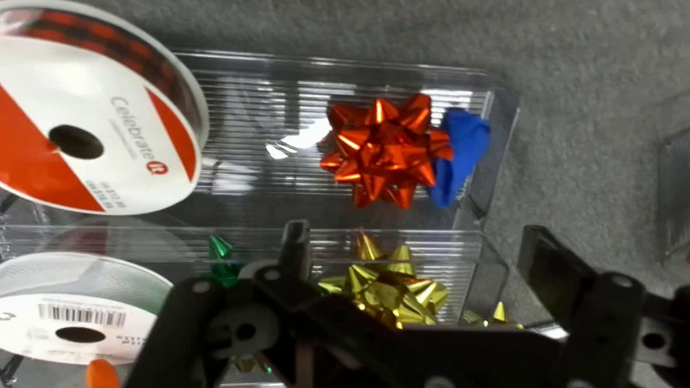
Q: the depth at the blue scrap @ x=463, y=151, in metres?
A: roughly 0.219 metres
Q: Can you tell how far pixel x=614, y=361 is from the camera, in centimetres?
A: roughly 7.5 centimetres
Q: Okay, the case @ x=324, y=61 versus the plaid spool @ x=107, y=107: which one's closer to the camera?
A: the plaid spool
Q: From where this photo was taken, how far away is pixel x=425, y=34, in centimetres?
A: roughly 20.3 centimetres
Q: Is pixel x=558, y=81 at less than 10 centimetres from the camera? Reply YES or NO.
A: NO
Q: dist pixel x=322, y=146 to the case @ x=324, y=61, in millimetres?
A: roughly 47 millimetres
